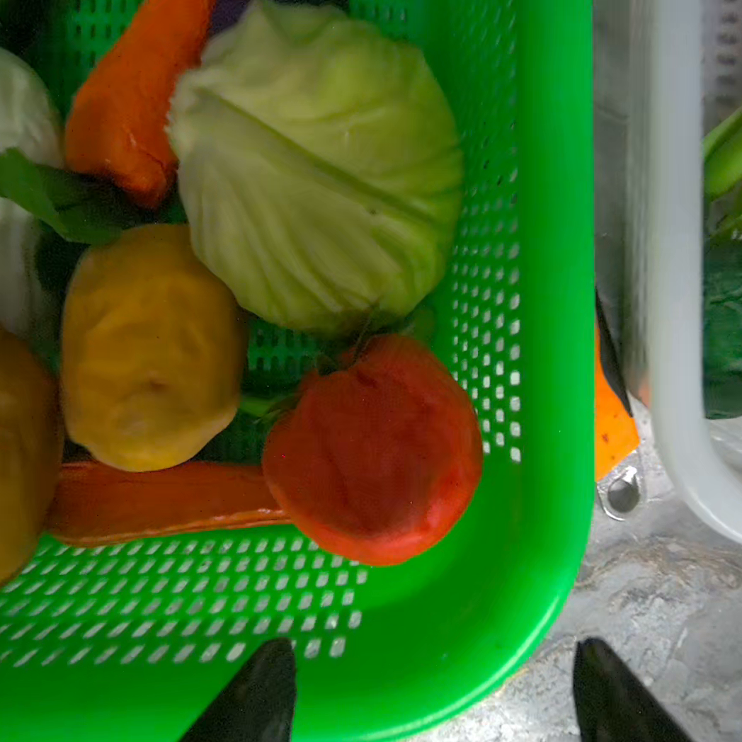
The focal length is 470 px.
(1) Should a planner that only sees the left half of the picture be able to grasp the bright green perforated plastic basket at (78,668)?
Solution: yes
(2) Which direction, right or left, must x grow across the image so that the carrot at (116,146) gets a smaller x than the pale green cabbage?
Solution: right
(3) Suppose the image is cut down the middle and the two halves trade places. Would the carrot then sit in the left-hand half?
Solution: no
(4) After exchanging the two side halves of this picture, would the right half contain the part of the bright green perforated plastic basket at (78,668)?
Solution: yes
